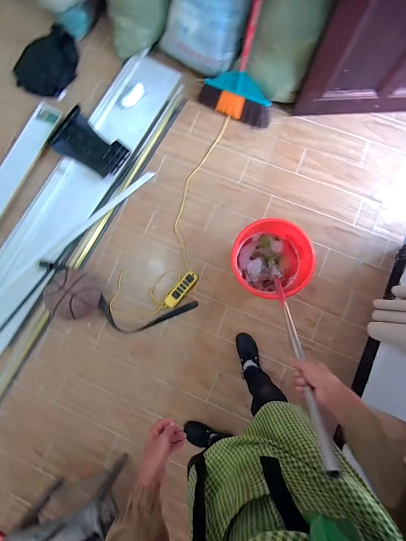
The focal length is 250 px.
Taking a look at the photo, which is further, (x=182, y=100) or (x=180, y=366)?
(x=182, y=100)

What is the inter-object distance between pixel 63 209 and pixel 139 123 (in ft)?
2.038

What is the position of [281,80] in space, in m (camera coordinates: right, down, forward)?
(0.377, -0.906, 1.180)

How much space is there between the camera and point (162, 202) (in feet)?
4.193

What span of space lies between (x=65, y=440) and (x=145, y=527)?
1.038m

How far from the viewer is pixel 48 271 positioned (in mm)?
1242

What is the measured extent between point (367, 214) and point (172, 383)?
49.60 inches

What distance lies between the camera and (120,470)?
1050mm

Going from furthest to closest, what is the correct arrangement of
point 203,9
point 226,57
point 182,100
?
point 182,100
point 226,57
point 203,9

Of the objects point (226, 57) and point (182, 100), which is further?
point (182, 100)

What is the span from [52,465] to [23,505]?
0.185 metres

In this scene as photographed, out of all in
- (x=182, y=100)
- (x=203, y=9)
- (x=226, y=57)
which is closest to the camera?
(x=203, y=9)

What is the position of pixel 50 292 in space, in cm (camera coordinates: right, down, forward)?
(-68.3, 10.0, 110.8)

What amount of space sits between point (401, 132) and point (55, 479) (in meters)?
2.374

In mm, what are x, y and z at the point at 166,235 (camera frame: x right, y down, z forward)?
(-182, -179, 1248)

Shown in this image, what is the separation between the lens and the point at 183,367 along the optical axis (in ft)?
3.897

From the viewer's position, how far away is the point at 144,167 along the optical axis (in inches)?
52.21

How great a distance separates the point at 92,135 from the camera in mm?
1317

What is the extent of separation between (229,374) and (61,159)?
1415 mm

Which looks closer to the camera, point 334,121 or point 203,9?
point 203,9

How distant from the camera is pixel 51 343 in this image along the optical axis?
118.4 cm

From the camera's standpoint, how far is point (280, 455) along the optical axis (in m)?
0.487

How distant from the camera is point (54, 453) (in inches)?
44.89
